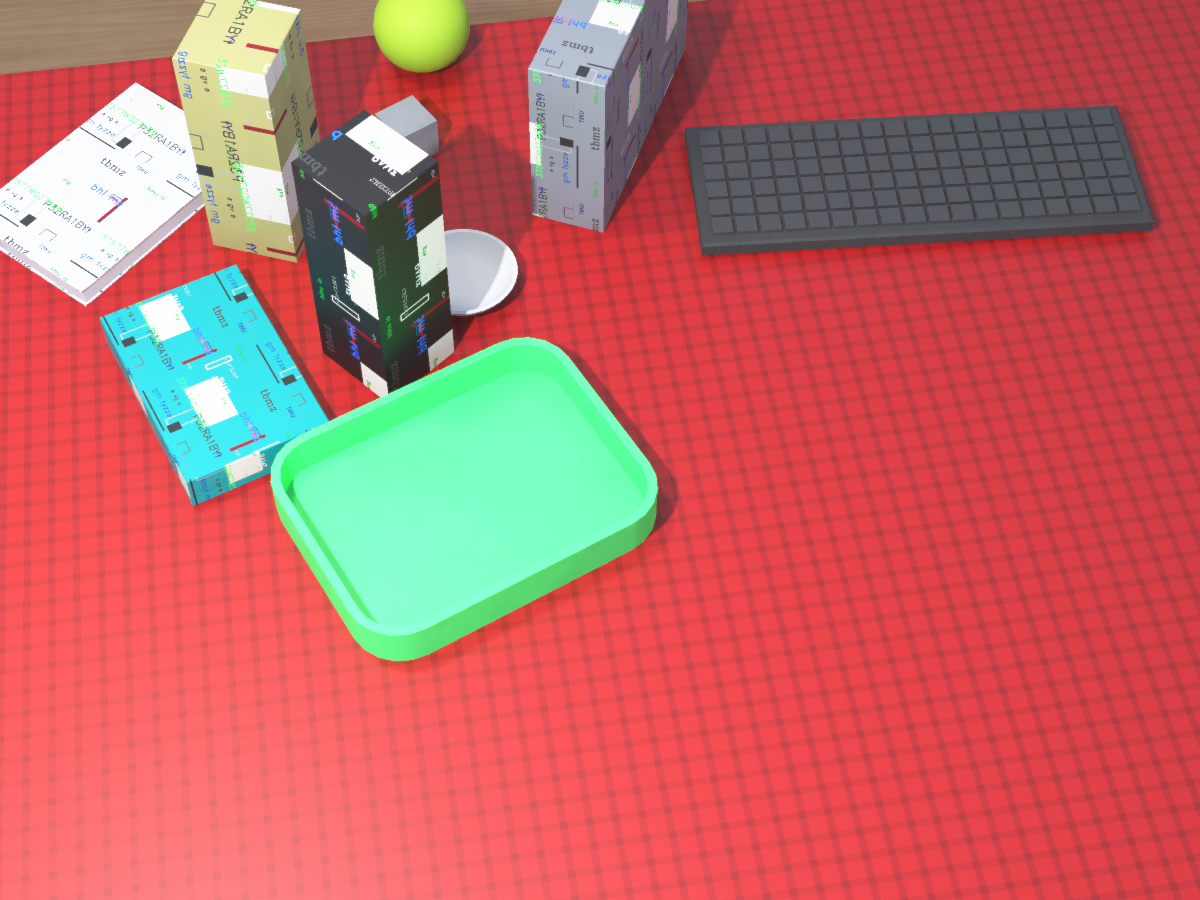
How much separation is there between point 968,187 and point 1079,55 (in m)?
0.203

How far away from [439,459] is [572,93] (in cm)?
28.6

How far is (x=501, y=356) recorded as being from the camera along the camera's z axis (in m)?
1.476

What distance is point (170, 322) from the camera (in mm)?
1487

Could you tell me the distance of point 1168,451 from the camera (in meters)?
1.462

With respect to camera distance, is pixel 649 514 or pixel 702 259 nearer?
pixel 649 514

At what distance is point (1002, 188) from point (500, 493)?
0.484m

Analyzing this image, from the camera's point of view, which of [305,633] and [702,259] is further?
[702,259]

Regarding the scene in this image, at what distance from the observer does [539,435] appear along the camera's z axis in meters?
1.462

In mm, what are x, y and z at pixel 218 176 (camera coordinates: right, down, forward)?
(-286, -205, 1502)

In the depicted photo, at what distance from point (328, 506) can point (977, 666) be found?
46.6cm

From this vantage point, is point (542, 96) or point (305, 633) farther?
point (542, 96)

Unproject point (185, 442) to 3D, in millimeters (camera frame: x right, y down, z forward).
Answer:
(-294, -5, 1423)

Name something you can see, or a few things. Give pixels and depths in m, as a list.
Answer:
- keyboard [914, 180]: 1.594 m

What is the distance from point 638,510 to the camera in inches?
54.61

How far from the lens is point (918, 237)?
1.569 metres

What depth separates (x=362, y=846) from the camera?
1276mm

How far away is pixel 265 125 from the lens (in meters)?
1.442
